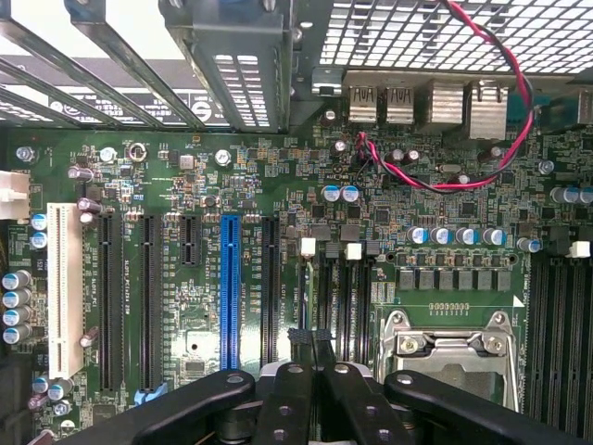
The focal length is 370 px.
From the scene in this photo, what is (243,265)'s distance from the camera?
191 mm

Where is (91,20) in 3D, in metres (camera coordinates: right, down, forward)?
(-0.046, -0.046, 0.081)

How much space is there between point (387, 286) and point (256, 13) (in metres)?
0.151

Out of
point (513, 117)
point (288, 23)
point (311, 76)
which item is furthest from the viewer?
point (513, 117)

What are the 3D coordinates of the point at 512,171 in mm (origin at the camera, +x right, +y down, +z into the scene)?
(116, -30, 194)

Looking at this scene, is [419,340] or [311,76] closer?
[311,76]

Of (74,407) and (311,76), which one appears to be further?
(74,407)

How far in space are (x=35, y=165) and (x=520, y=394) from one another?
28.5cm

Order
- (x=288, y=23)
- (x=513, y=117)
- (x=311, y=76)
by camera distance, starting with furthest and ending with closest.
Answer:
(x=513, y=117), (x=311, y=76), (x=288, y=23)

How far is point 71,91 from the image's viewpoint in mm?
131

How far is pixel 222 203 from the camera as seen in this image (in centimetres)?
18.9

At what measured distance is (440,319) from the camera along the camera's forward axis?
7.70 inches

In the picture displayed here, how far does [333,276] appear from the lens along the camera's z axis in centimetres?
19.1

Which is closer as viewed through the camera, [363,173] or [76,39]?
[76,39]

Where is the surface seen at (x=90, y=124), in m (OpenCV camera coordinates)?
(-0.102, -0.051, 0.180)

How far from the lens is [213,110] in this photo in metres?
0.152

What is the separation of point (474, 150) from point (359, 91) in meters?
0.073

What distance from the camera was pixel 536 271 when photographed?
195 millimetres

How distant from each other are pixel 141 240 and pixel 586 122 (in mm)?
223

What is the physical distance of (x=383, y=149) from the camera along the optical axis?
190 millimetres

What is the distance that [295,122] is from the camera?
0.188 m

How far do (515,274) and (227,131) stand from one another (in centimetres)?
17.2

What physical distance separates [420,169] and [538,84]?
0.063 meters
